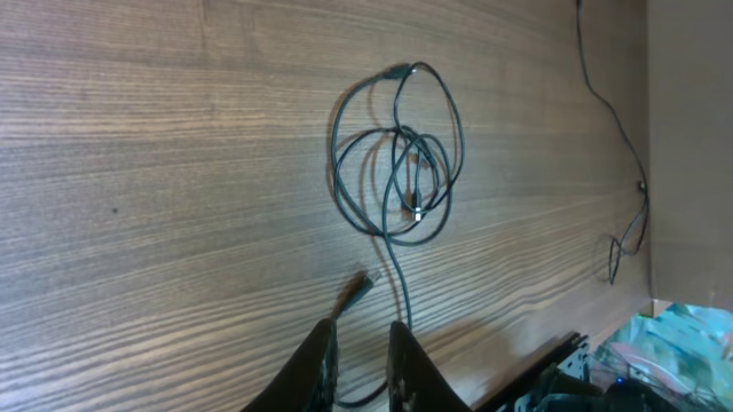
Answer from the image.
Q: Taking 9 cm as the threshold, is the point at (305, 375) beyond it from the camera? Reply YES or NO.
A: NO
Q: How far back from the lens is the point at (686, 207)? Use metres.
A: The depth is 0.799 m.
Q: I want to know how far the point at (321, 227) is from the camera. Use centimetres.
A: The depth is 32.7 cm.
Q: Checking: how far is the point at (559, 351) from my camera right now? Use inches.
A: It's about 23.5 in away.
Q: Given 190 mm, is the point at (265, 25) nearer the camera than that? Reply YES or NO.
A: NO
